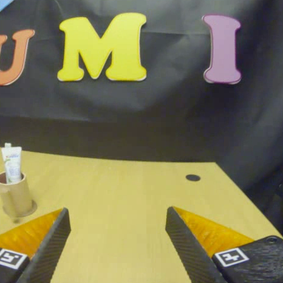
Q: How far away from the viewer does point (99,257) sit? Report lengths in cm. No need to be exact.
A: Looks like 31 cm.
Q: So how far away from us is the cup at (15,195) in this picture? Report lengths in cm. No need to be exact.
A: Depth: 36 cm.
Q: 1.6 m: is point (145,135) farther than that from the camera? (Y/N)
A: N
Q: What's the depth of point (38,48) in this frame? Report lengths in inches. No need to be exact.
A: Approximately 23 in.
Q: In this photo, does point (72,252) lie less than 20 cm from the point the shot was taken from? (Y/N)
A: N
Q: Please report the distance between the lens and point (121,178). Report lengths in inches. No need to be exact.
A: 25 in from the camera.
